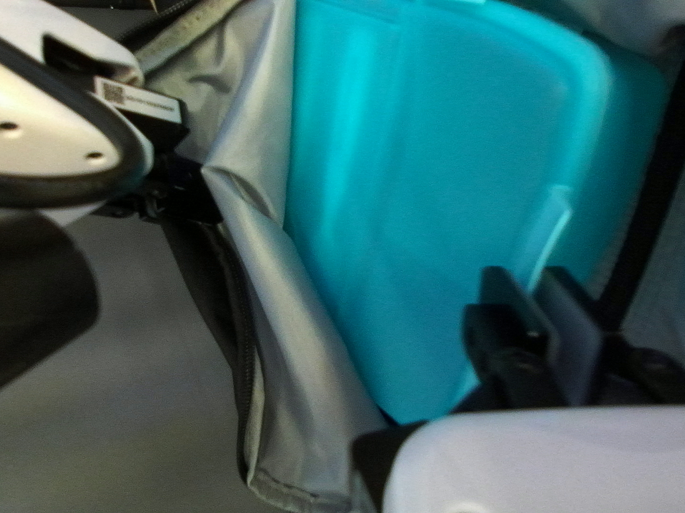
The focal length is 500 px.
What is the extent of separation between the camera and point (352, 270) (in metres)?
0.241

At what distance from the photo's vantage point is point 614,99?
154 mm

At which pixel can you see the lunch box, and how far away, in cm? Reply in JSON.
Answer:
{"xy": [440, 180], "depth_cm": 19.2}

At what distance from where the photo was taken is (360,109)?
0.702 ft

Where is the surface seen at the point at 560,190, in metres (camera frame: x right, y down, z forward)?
(0.068, -0.021, 0.159)

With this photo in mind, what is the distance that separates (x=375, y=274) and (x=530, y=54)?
4.33 inches

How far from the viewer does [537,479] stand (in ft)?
0.230

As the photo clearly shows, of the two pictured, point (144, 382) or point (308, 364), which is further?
point (144, 382)

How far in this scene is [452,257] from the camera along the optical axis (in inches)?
7.69

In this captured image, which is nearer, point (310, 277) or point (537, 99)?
point (537, 99)

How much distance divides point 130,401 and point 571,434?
0.566 meters

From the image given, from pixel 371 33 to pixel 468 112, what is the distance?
0.179 feet

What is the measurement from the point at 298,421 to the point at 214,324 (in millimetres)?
61

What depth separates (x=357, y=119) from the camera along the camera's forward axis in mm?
216

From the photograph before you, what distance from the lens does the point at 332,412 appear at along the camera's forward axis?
22.5 centimetres

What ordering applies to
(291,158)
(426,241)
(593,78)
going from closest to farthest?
(593,78), (426,241), (291,158)

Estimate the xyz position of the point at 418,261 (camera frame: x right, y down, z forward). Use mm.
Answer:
(31, 2, 209)

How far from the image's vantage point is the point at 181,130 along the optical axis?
0.638 feet
